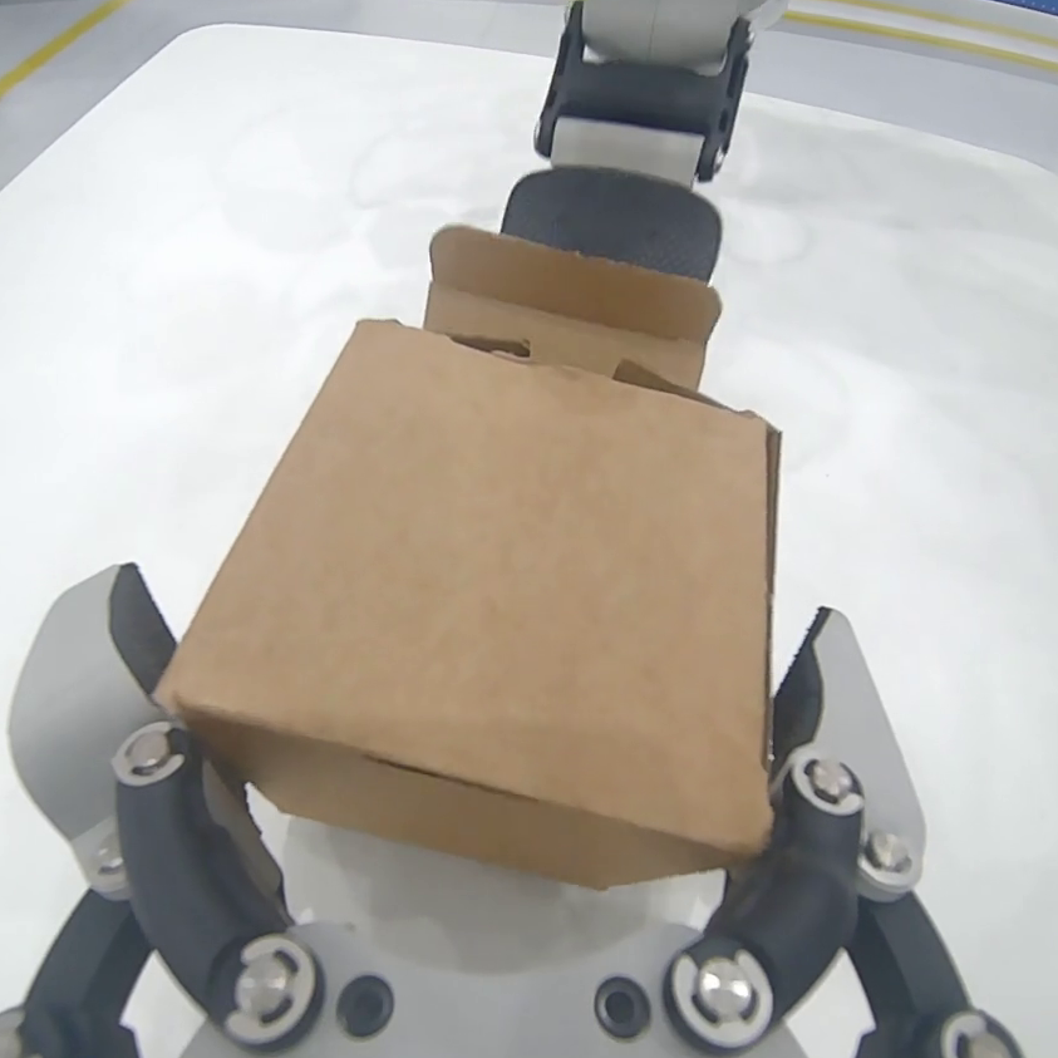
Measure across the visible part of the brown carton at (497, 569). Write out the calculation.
Physical size ≈ 8.3 cm
Edges: (275, 471), (769, 690)
Size in the image = √((769 - 275)² + (690 - 471)²) = 540 px
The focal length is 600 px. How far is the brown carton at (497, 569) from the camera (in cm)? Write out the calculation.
Depth = focal length × physical size / size in the image = 600 × 8.3 / 540 = 9.2 cm
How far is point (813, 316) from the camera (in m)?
0.263
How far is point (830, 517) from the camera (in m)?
0.208
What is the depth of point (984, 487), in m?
0.221
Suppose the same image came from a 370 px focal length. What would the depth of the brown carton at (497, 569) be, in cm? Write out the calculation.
Depth = focal length × physical size / size in the image = 370 × 8.3 / 540 = 5.7 cm
